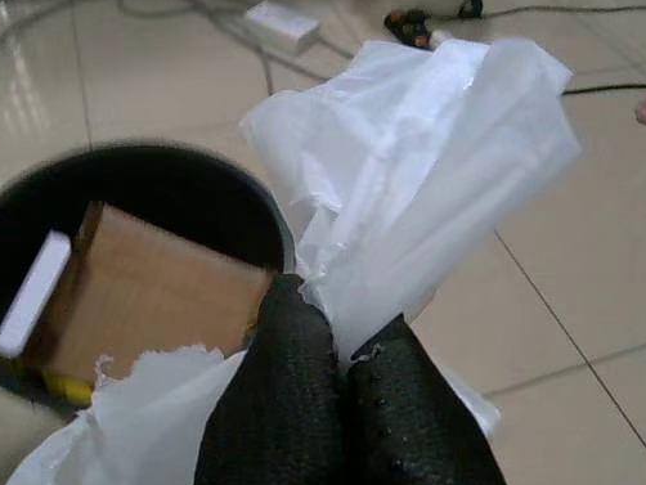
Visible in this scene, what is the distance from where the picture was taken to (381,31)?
1.136 metres

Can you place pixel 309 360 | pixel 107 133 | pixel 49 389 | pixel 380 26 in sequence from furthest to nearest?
pixel 380 26 > pixel 107 133 > pixel 49 389 > pixel 309 360

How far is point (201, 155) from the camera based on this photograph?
46.8 cm

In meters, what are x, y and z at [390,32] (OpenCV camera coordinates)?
(0.142, -0.445, 1.132)

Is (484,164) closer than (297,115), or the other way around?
(484,164)

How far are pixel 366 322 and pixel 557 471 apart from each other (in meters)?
0.651

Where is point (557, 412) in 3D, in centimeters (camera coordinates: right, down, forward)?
(29.1, 21.2, 66.0)

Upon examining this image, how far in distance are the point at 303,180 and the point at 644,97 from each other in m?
1.211

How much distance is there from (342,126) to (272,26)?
1.026m

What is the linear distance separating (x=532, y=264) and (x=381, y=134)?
0.769 m

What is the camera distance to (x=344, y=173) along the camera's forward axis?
0.309 feet

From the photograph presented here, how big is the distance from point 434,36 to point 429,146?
3.544 feet

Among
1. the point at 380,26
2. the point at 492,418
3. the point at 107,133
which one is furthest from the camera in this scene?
the point at 380,26

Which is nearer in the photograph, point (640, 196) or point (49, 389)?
point (49, 389)

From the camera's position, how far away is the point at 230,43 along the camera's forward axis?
41.31 inches

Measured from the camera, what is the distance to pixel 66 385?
428 mm

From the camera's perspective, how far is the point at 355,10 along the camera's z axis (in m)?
1.180

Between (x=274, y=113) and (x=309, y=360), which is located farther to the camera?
(x=274, y=113)

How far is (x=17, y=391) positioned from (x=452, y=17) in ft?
3.845

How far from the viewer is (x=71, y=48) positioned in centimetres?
98.3

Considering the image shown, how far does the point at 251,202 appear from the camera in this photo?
0.467 metres

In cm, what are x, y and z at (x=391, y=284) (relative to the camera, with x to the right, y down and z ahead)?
(1.0, 0.6, 7.6)

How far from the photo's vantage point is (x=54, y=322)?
1.400 feet
